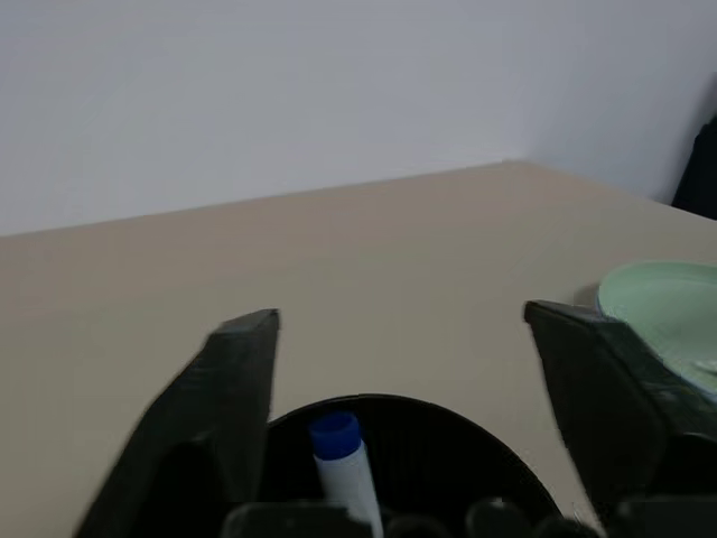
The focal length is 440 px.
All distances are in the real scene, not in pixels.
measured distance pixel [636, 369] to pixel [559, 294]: 37 centimetres
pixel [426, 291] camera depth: 41 centimetres
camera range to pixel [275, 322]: 10 centimetres
